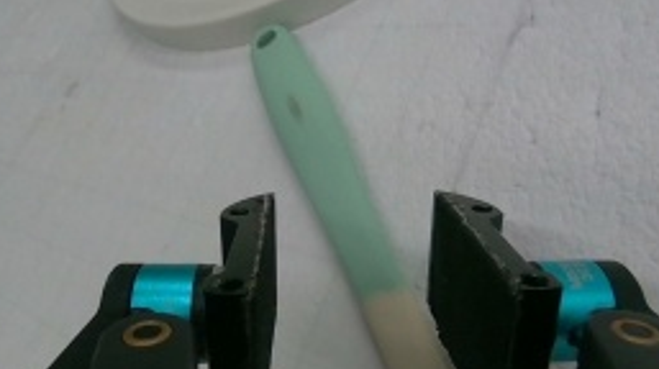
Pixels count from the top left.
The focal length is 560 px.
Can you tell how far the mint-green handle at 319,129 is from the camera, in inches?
6.1 in
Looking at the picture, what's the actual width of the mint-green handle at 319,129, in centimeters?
1.7 cm
